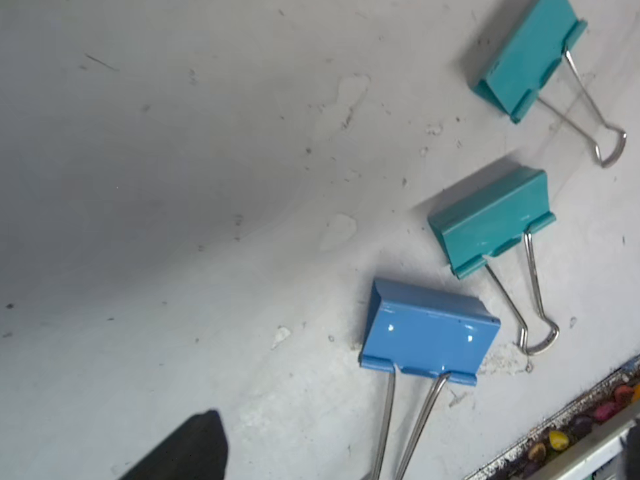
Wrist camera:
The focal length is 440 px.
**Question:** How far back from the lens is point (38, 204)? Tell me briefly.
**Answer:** 0.187 m from the camera.

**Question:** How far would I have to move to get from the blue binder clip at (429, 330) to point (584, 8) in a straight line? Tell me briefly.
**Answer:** They're about 0.150 m apart.

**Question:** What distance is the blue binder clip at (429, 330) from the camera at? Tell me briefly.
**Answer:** Estimated at 0.176 m.

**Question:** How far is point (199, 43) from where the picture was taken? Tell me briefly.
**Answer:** Approximately 0.176 m.

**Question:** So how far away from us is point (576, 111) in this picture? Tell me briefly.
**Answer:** It's roughly 0.179 m from the lens.

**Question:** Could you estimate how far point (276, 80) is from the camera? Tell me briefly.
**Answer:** Close to 0.178 m.

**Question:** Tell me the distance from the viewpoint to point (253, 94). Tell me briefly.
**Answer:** The camera is 0.179 m from point (253, 94).

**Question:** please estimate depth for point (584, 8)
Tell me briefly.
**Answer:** Around 0.171 m.

